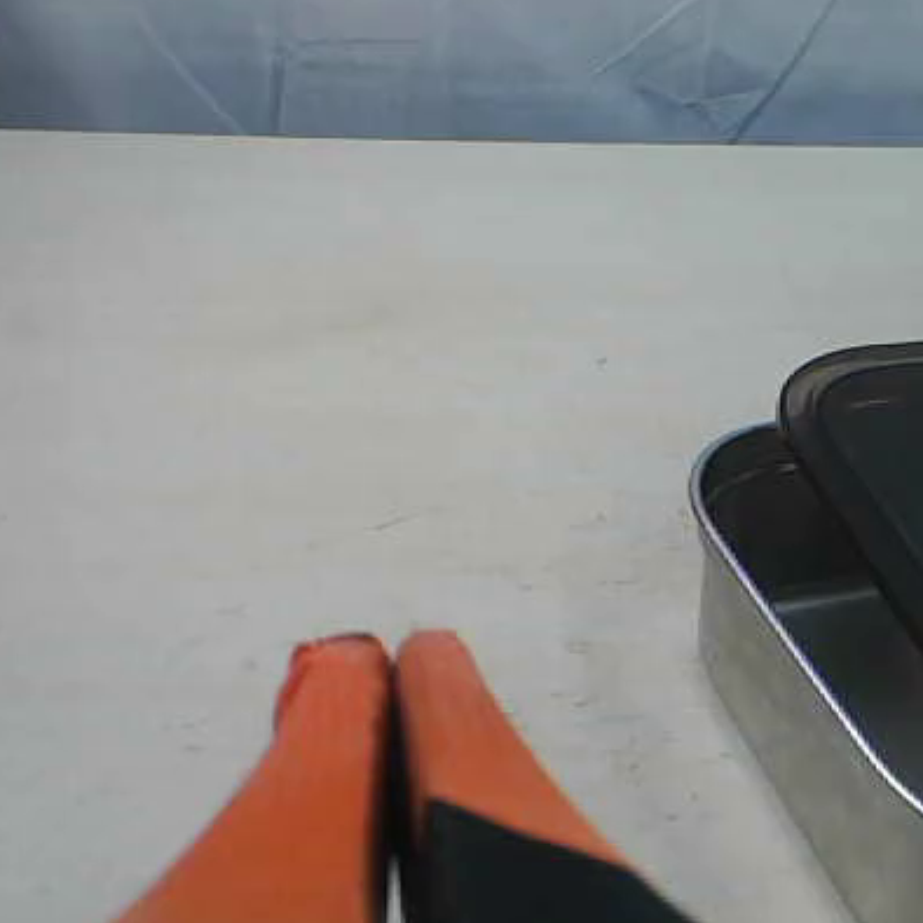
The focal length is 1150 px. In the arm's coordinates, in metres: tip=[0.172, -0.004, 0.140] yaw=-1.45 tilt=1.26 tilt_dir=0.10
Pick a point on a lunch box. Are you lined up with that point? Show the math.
Lunch box: at (851, 727)
Spot straight below the gripper: below the picture
Error right in the picture ≈ 0.105 m
Error up in the picture ≈ 0.080 m
Picture right, in the arm's axes = (cos(yaw), sin(yaw)) = (cos(-1.45), sin(-1.45)) = (0.121, -0.993)
Picture up, in the arm's axes = (-sin(yaw), cos(yaw)) = (0.993, 0.121)
Move = error right * picture right + error up * picture up = 0.105 * (0.121, -0.993) + 0.080 * (0.993, 0.121) = (0.092, -0.095) m
New position = tip + move = (0.172, -0.004) + (0.092, -0.095) = (0.264, -0.099) m
Distance to move = sqrt(0.092^2 + (-0.095)^2) = 0.132 m
Lined up (within 0.02 m)? 0.132 >= 0.02, so no
